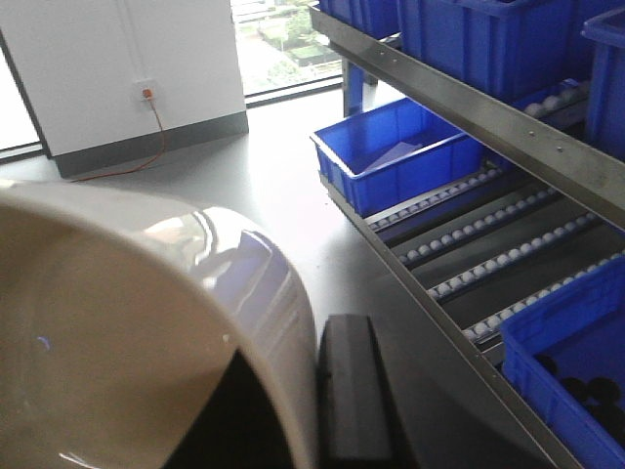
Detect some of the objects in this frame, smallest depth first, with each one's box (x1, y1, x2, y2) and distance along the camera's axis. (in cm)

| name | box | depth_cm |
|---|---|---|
| blue plastic bin | [583, 8, 625, 159] | 63.2 |
| metal roller rack | [311, 7, 625, 468] | 64.1 |
| blue plastic bin | [399, 0, 615, 103] | 74.5 |
| black round object | [591, 405, 625, 437] | 86.7 |
| black round object | [587, 377, 621, 404] | 93.7 |
| black round object | [560, 377, 589, 404] | 96.8 |
| black round object | [534, 354, 558, 376] | 100.0 |
| blue plastic bin | [501, 258, 625, 469] | 102.1 |
| blue plastic bin | [312, 99, 483, 217] | 171.4 |

